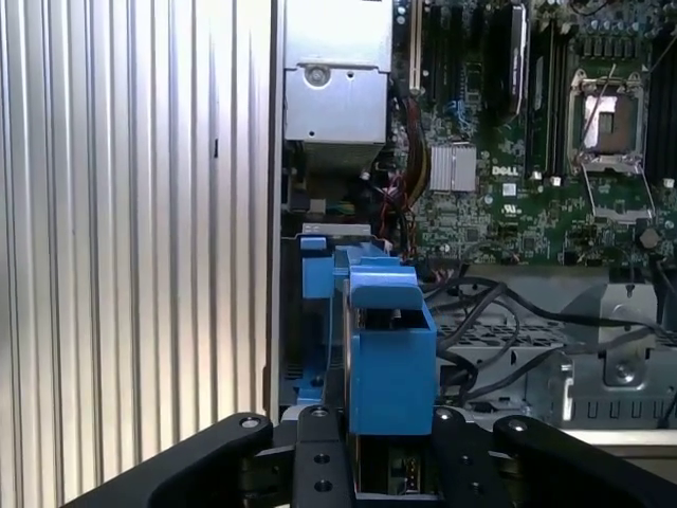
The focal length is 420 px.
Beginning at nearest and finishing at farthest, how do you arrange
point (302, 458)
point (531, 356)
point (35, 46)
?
point (302, 458)
point (531, 356)
point (35, 46)

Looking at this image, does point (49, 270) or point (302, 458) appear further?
point (49, 270)

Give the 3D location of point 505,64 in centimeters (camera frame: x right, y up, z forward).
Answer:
(13.9, 16.2, 34.4)

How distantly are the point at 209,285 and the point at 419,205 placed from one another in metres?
0.22

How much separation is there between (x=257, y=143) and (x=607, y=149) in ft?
1.14

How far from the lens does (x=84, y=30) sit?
39.7 centimetres

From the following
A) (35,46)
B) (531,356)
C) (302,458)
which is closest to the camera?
(302,458)

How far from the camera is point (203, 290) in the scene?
0.42 metres

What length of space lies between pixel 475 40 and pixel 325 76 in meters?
0.22

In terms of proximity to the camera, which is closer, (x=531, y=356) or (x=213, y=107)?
(x=531, y=356)

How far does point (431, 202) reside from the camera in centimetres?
40.5

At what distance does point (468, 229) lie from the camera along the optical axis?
40.8 centimetres

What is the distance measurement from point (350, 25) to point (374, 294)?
21.1cm

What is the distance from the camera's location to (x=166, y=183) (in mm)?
410

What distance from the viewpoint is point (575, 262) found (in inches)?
16.38

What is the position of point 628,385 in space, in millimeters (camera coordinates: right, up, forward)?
(241, -104, 342)

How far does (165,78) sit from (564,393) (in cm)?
43.4

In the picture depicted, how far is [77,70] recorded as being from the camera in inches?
15.68

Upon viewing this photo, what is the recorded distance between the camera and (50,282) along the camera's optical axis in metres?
0.41

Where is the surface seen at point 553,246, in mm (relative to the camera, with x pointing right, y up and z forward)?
(216, 14, 417)

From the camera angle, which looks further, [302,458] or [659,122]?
[659,122]

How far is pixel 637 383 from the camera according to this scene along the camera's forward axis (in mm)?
343

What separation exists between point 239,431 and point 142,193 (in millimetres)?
365
